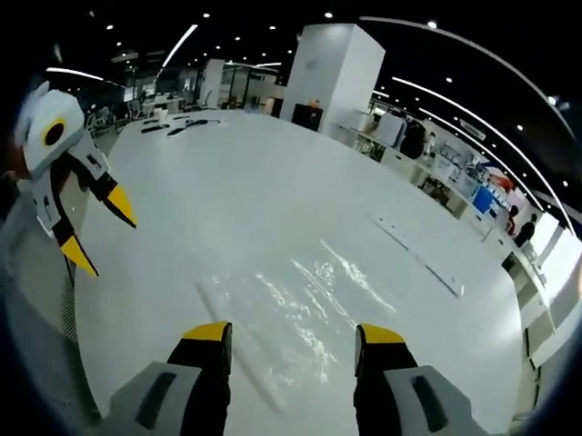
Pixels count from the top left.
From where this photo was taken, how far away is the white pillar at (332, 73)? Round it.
1.92 m
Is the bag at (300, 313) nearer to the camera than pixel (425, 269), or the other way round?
the bag at (300, 313)
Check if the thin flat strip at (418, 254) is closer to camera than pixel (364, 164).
yes
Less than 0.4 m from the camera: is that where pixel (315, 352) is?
yes
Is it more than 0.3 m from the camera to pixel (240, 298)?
no
